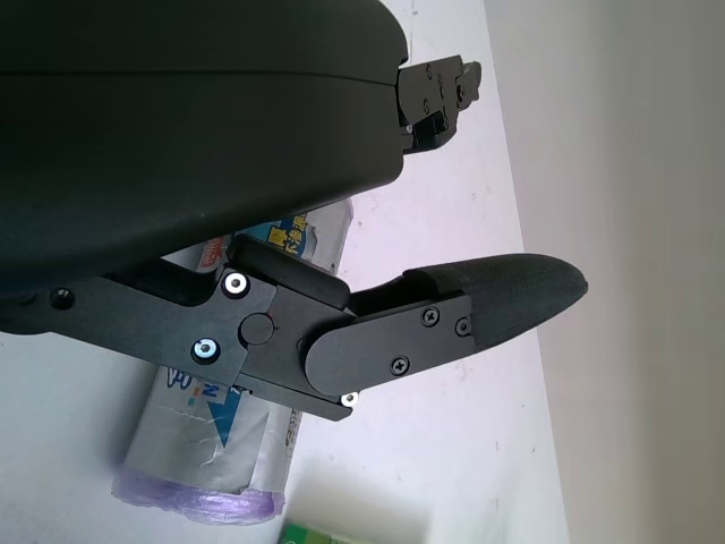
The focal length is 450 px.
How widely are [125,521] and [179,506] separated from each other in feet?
0.088

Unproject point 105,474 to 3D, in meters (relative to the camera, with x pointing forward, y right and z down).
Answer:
(0.109, -0.063, 0.051)

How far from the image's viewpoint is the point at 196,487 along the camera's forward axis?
9.9 centimetres

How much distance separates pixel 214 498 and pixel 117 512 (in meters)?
0.032

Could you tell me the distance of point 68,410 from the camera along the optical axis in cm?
10.4

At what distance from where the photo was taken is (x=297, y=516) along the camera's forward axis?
154 millimetres

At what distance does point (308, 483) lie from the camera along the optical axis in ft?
0.522

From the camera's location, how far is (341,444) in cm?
17.3

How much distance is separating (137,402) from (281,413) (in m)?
0.040

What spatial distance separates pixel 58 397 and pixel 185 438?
0.032m

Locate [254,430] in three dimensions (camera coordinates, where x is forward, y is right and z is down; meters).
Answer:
(0.106, -0.026, 0.039)

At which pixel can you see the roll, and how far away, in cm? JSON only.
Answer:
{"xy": [232, 448], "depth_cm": 10.3}

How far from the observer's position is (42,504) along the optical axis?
0.099 m

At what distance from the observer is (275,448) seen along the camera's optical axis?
0.360 feet

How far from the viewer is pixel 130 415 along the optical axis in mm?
115
